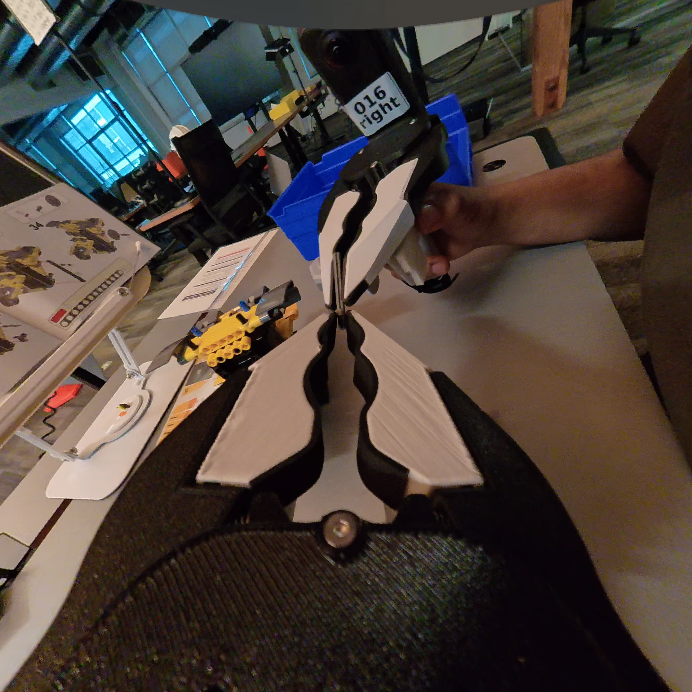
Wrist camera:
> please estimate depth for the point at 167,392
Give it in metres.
about 0.432 metres
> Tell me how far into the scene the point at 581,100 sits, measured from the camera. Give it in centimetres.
about 204.4 centimetres
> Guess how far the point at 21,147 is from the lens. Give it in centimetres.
about 457.4 centimetres
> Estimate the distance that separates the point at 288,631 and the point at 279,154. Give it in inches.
about 210.2 inches
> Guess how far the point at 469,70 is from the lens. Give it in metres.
about 3.667 metres
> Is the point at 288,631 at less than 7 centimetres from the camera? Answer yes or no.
yes
